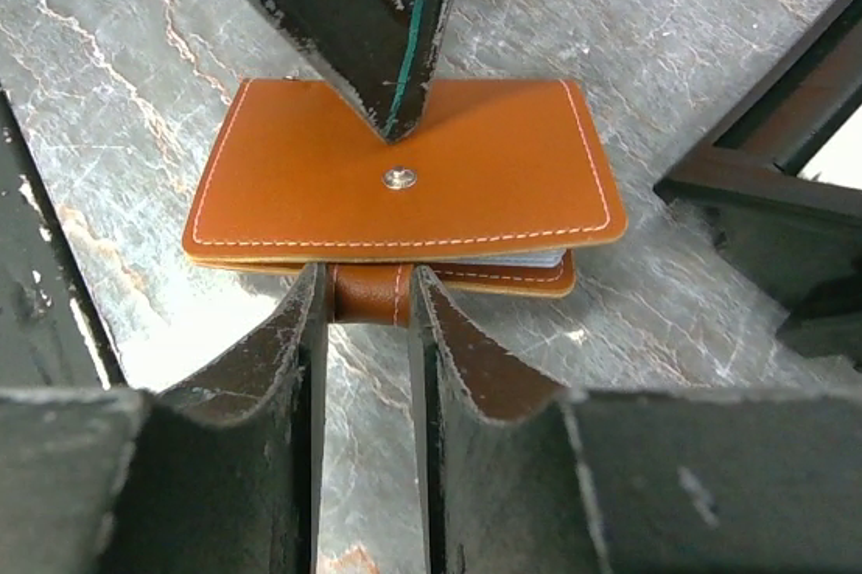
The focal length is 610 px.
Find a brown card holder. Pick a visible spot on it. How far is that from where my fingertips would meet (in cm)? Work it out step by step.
Where the fingertips would meet: at (368, 281), depth ≈ 14.9 cm
Brown card holder: at (506, 159), depth ≈ 15.8 cm
Ahead = object depth − fingertip depth = 15.8 − 14.9 = 0.9 cm
Right of the fingertips ≈ 3.6 cm
Down from the fingertips ≈ -3.0 cm
Straight-line distance = √(ahead² + right² + down²) = √(0.9² + 3.6² + (-3.0)²) = 4.8 cm
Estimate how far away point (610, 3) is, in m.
0.210
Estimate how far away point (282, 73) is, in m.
0.213
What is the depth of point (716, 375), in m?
0.172
